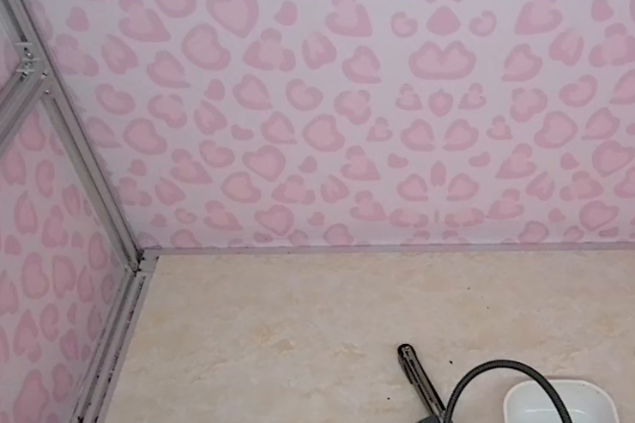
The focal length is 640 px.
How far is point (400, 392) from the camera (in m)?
1.033
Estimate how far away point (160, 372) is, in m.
1.064
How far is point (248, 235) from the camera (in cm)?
125.1
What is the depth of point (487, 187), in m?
1.163
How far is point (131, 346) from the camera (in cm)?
110.8
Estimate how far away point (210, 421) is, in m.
1.006
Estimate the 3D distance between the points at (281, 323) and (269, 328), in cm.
2.0
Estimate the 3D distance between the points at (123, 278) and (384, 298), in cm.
52.4
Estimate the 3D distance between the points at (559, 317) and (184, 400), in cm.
64.9
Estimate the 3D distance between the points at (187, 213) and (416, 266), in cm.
44.2
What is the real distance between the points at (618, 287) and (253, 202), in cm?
69.0
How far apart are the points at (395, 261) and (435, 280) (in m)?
0.088
